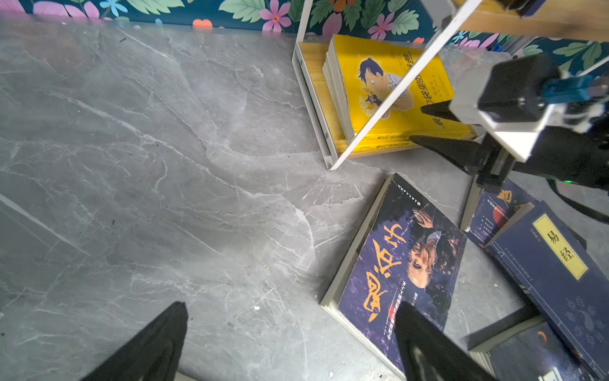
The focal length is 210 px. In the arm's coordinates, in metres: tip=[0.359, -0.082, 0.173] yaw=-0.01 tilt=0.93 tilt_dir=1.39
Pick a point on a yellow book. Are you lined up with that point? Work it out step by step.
Yellow book: pixel (366, 66)
Where the gripper would land if lowered vertically: (257, 308)
Error right in the image ≈ 0.130 m
Error up in the image ≈ 0.290 m
Image right, in the arm's axes = (cos(yaw), sin(yaw)) = (cos(-0.01), sin(-0.01)) = (1.000, -0.010)
Image up, in the arm's axes = (-sin(yaw), cos(yaw)) = (0.010, 1.000)
Move = error right × image right + error up × image up = 0.130 × (1.000, -0.010) + 0.290 × (0.010, 1.000) = (0.133, 0.289) m
New position = tip + move = (0.359, -0.082) + (0.133, 0.289) = (0.492, 0.207) m
Length of the move = √(0.133² + 0.289²) = 0.318 m
Lined up (within 0.02 m)? 0.318 ≥ 0.02, so no
